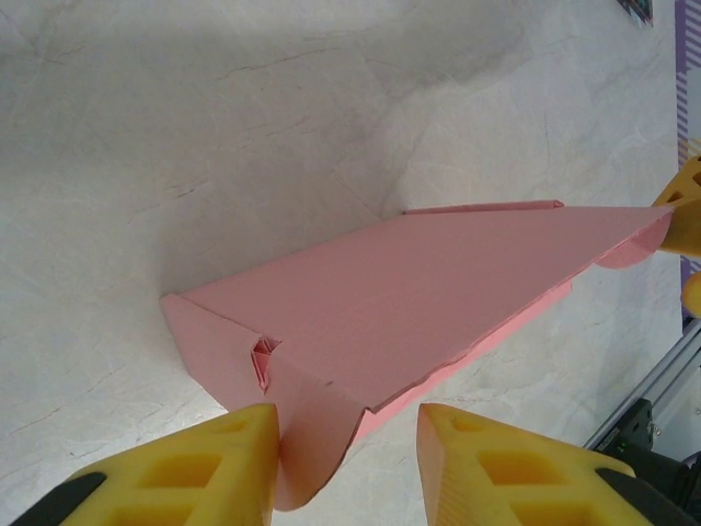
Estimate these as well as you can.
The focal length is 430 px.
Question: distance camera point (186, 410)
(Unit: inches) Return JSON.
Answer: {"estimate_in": 7.8}

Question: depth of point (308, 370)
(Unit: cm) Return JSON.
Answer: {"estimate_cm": 9.3}

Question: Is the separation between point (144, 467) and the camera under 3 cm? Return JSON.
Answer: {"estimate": false}

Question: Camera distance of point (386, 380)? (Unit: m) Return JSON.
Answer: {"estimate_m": 0.083}

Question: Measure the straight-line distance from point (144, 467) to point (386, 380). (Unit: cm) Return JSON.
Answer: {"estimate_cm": 4.3}

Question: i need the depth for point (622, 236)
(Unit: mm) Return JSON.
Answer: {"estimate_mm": 139}

